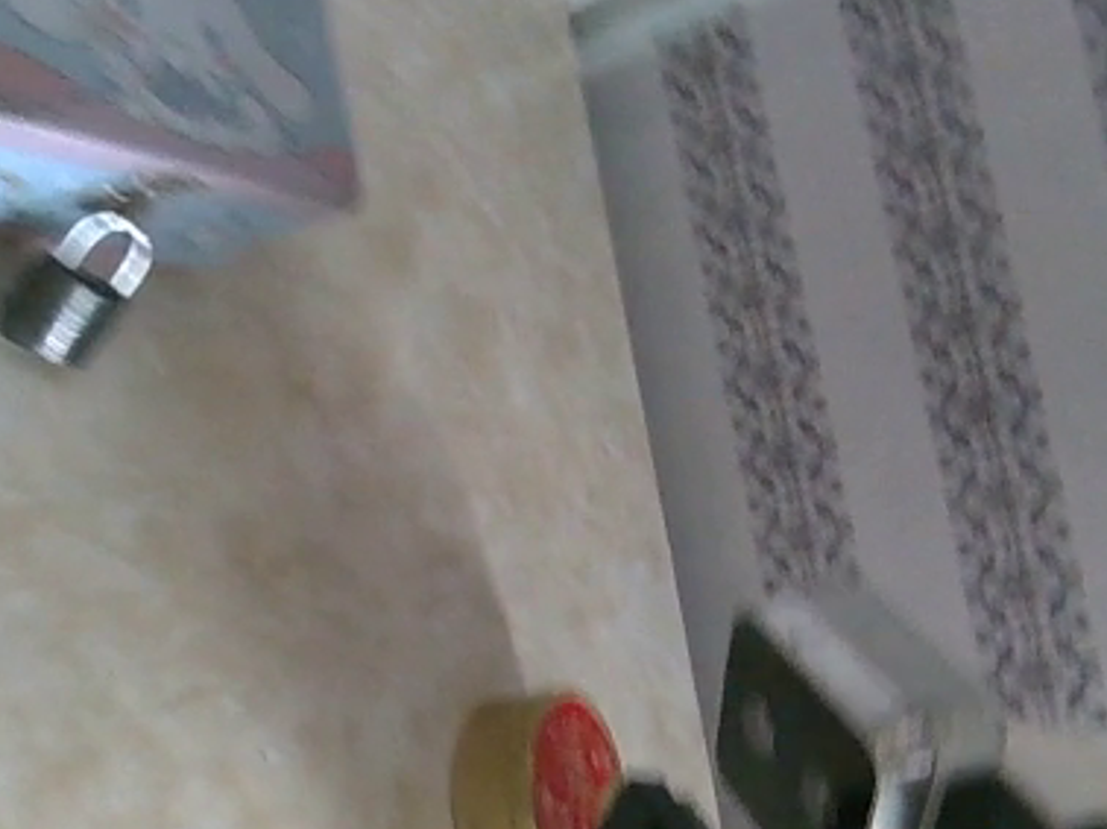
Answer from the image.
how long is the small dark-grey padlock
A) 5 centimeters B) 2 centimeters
A
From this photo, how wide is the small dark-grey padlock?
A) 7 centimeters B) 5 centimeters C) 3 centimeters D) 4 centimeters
C
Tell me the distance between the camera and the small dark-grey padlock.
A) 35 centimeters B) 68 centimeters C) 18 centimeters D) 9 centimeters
A
